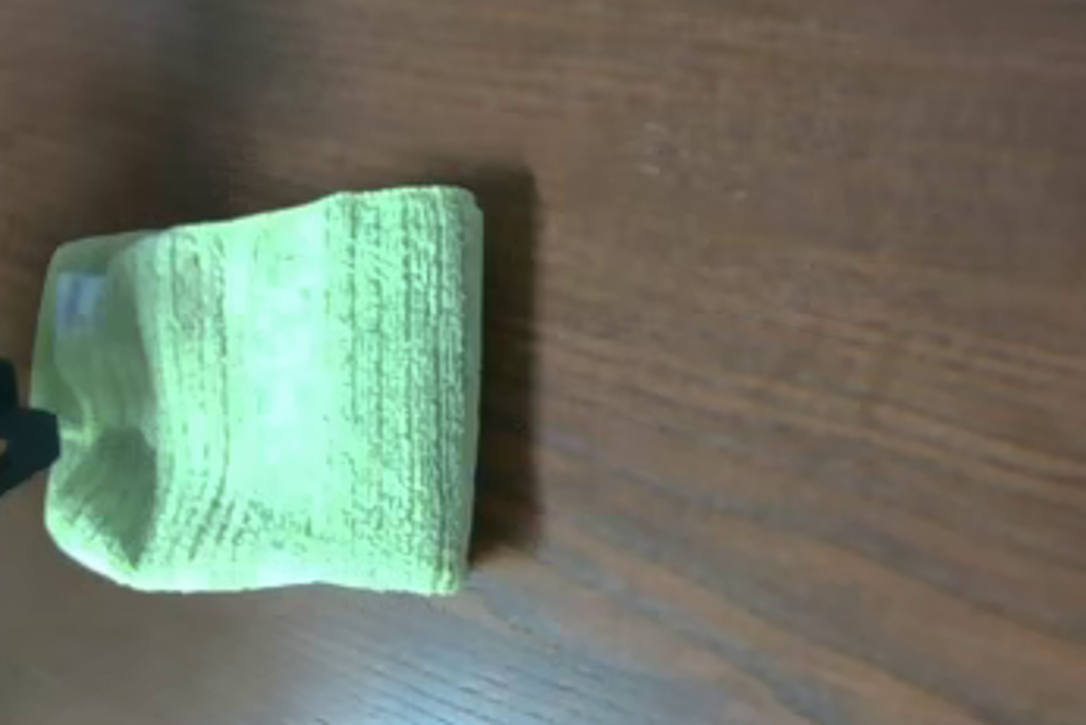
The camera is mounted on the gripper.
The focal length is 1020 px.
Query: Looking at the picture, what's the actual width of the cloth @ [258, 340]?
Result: 109 millimetres.
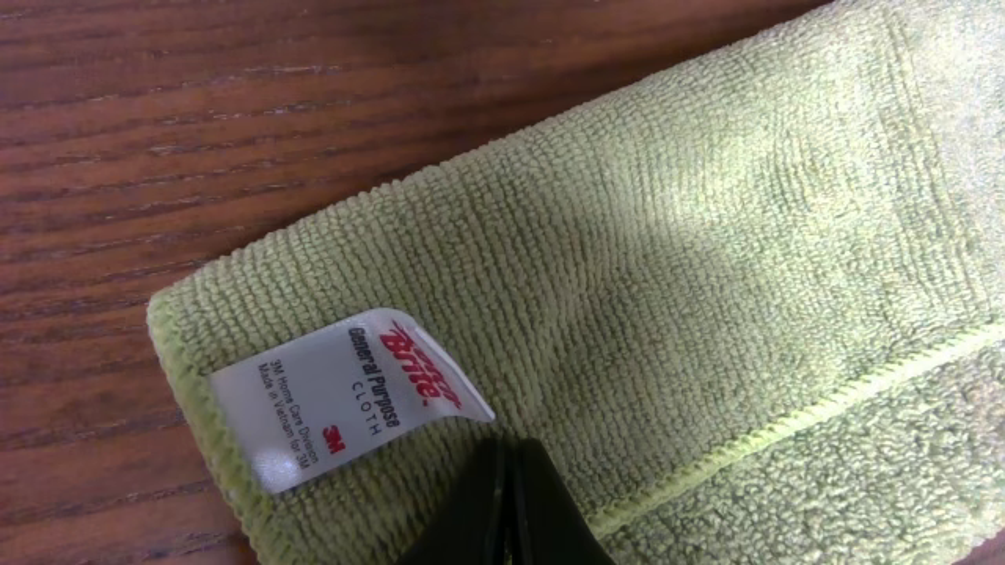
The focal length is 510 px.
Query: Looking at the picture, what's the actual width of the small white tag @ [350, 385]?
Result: 22 millimetres.
